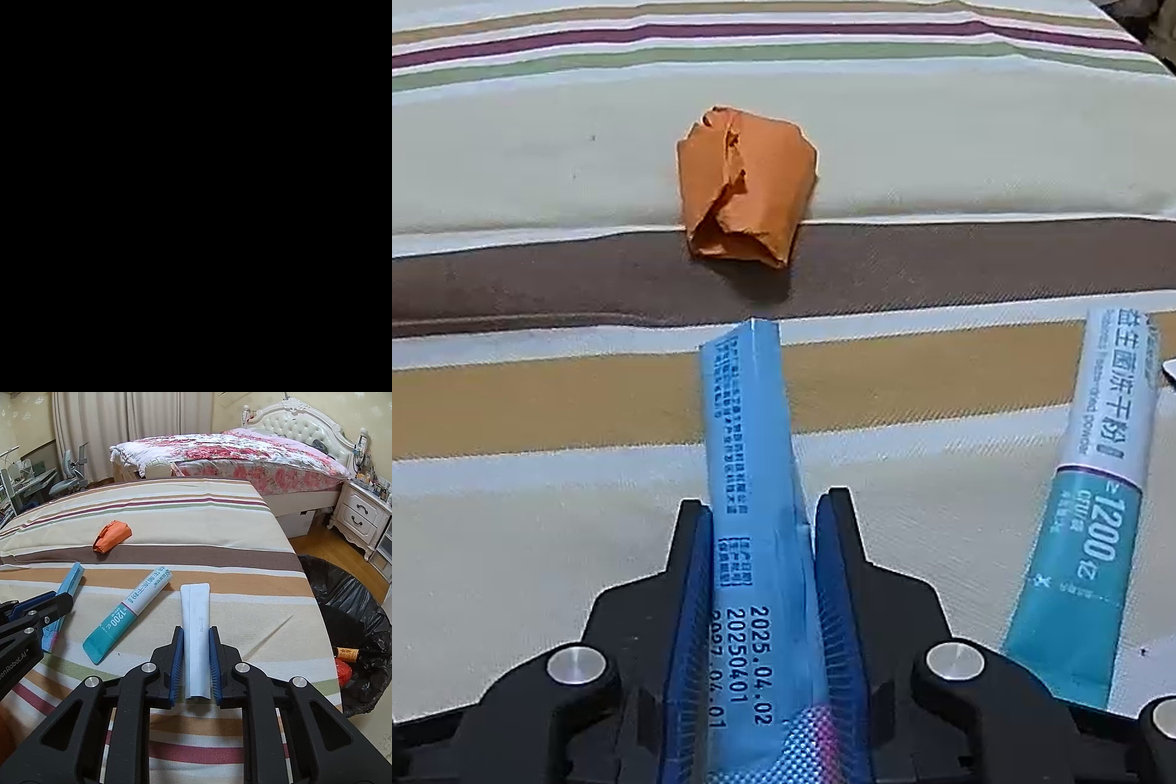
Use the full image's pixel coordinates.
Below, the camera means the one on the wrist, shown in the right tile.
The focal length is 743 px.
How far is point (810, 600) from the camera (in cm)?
11.0
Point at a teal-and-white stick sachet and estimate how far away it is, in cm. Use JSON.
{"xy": [1098, 496], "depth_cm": 13.1}
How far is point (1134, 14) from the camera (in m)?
1.504
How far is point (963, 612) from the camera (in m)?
0.124
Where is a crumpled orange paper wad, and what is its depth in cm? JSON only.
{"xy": [749, 188], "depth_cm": 17.4}
